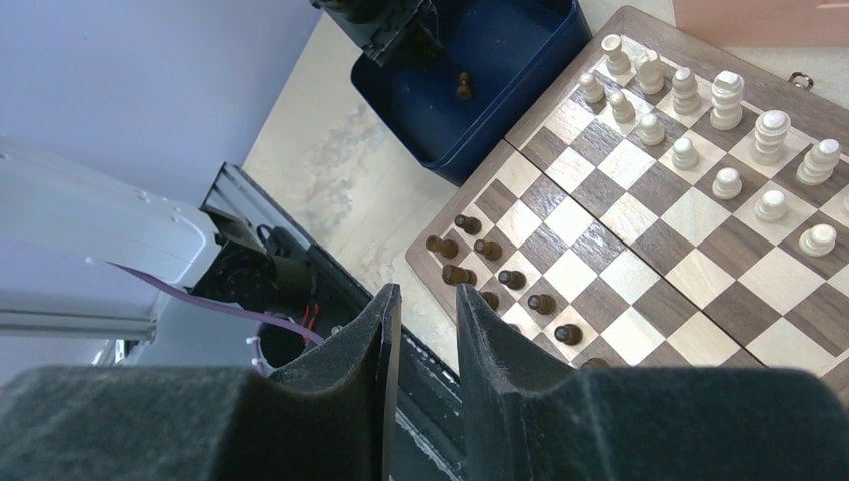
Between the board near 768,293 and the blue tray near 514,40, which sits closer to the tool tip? the board
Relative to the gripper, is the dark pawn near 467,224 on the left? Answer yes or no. no
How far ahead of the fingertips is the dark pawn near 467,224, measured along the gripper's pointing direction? about 16.1 cm
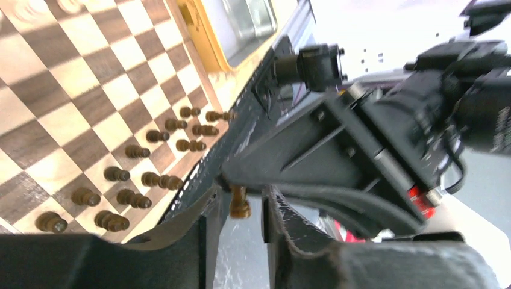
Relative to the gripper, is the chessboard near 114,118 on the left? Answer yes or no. yes
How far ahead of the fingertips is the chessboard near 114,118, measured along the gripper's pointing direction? about 11.6 cm
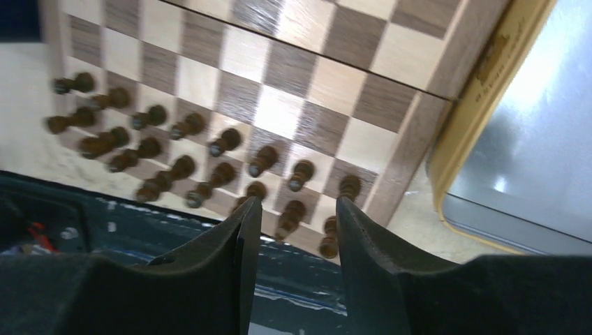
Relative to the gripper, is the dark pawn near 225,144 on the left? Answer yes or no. yes
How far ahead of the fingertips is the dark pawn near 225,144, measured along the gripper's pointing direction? about 5.9 cm
